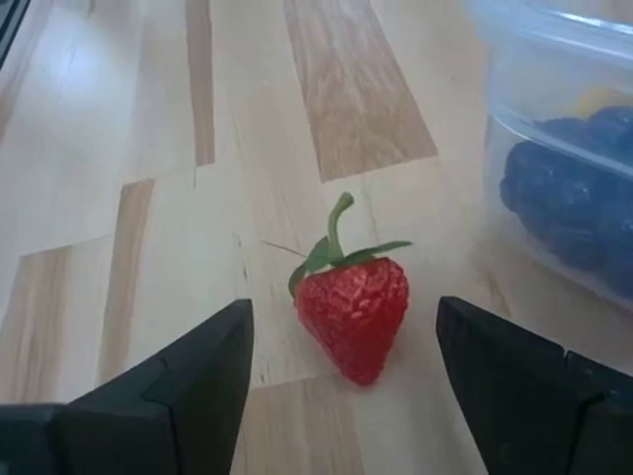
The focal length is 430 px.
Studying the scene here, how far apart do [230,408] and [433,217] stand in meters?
0.10

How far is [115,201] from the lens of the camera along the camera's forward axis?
0.19 meters

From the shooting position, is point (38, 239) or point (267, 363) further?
point (38, 239)

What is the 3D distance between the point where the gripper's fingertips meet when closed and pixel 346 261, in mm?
15

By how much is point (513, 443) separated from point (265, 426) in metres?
0.07

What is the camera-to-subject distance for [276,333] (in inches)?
5.46

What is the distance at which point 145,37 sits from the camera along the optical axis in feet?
0.85

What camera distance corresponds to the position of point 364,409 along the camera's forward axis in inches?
4.78

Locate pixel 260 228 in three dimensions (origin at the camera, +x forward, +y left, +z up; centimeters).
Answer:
(16.3, 2.1, 0.3)

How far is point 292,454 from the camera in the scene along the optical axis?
11.8cm

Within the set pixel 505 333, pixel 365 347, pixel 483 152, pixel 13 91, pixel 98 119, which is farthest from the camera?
pixel 13 91

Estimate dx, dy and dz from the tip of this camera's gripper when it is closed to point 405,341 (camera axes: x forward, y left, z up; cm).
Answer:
(2.1, -1.9, -1.2)

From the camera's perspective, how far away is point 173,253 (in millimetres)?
164

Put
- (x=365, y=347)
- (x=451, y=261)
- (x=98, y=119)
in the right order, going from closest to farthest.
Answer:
1. (x=365, y=347)
2. (x=451, y=261)
3. (x=98, y=119)

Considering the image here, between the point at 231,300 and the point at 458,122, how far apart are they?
0.375ft

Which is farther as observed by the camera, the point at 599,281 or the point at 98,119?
the point at 98,119

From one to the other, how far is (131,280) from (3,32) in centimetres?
26.4

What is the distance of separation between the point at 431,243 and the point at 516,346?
7.3 centimetres

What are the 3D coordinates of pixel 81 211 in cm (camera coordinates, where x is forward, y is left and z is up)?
(18.6, 10.4, 1.1)

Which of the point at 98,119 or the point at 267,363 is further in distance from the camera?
the point at 98,119

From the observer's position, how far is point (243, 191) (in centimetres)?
17.5

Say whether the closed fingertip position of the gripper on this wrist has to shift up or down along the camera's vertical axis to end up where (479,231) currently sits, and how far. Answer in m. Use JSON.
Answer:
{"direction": "up", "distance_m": 0.021}

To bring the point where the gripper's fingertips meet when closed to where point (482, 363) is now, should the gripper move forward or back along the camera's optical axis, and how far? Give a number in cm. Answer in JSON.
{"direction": "back", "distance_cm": 2.5}

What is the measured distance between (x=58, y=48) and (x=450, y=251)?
27.9cm

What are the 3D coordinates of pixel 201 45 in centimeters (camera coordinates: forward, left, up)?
(24.2, 6.6, 10.9)

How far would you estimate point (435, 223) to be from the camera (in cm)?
15.1

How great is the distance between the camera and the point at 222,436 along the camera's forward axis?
7.9cm
